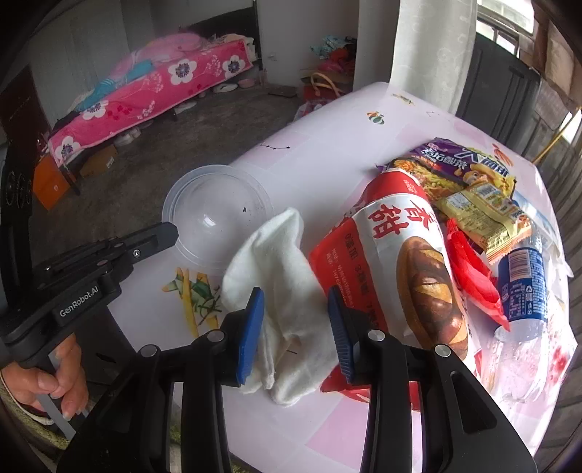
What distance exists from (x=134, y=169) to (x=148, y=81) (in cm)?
70.8

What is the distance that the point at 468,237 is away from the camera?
0.159 metres

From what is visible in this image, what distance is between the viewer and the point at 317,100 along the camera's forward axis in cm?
115.3

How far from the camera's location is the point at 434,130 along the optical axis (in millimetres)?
438

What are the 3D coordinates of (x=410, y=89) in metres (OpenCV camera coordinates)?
(0.474, -0.613, 0.687)

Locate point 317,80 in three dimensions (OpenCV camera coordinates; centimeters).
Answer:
(12.3, -90.3, 105.4)

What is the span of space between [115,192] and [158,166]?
13.35 inches

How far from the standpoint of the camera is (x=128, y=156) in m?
1.253

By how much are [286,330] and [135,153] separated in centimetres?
177.2

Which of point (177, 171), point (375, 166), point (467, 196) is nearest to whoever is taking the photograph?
point (467, 196)

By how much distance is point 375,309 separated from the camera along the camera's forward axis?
0.364ft

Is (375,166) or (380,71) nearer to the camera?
(375,166)

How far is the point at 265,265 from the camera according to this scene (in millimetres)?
144

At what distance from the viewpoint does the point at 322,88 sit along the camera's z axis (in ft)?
3.539

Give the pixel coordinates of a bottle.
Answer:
(520, 291)

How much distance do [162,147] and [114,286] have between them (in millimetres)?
1566

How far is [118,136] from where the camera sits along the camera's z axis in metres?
1.242

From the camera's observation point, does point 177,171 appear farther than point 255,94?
No
